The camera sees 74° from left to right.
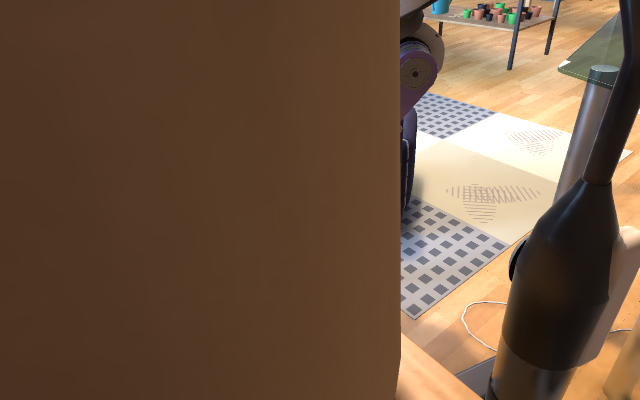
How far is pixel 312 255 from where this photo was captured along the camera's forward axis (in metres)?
0.14

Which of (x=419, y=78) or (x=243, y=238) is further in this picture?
(x=419, y=78)

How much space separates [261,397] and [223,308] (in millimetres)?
45

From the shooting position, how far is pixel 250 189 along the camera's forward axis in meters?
0.11

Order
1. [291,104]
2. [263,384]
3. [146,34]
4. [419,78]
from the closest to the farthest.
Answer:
[146,34] → [291,104] → [263,384] → [419,78]

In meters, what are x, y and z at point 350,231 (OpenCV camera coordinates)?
(0.011, 0.011, 0.153)

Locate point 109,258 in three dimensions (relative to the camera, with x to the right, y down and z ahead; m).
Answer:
(-0.045, 0.013, 0.091)

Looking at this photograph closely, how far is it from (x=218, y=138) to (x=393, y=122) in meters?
0.10

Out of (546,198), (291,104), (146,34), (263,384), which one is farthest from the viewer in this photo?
(546,198)

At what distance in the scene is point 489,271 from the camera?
1.51 metres

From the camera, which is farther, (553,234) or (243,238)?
(553,234)

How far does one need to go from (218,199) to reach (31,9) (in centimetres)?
5.1

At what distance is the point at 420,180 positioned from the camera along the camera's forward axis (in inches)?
80.15

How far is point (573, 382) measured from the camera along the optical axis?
1.14 metres

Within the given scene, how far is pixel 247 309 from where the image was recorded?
123 mm

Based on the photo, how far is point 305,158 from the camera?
0.12 meters

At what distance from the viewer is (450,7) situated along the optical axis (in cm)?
399.7

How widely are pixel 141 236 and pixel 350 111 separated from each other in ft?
0.24

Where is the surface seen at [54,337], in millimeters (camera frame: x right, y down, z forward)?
(-58, 30, 93)

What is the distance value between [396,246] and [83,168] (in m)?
0.17

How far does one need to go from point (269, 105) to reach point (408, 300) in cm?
139.3

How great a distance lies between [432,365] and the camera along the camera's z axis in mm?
710

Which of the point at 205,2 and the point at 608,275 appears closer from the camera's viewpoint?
the point at 205,2
